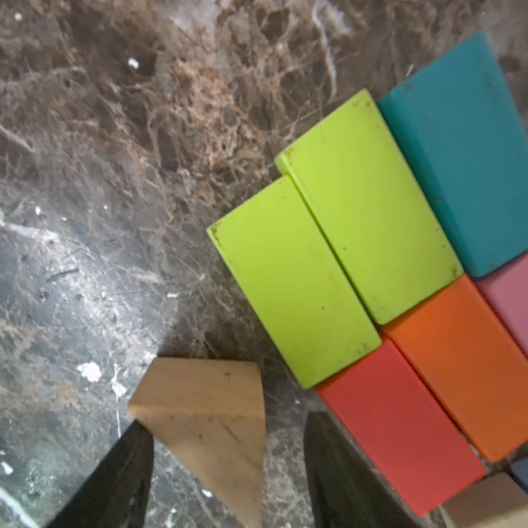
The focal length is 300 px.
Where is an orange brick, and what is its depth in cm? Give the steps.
Position in the image: (472, 365)
Opposite edges: (437, 397), (514, 340)
Span in pixels = √((514 − 437)² + (397 − 340)²) = 96 px
Real span ≈ 2.9 cm
Depth = focal length × real span / span in pixels = 300 × 2.9 / 96 = 9.1 cm
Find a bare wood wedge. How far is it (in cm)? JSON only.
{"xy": [207, 412], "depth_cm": 8.6}
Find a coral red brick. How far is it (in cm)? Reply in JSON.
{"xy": [399, 425], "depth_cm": 10.1}
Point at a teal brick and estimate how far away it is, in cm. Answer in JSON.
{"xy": [468, 151], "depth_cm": 8.6}
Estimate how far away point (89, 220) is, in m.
0.106
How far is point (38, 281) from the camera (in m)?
0.110
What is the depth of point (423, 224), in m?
0.089
